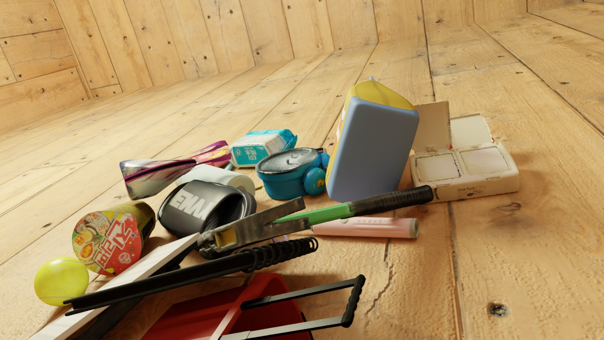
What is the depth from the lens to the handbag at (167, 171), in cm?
71.2
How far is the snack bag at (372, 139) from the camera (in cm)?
68.6
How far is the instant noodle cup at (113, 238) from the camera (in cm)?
67.3
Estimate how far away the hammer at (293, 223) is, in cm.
50.3
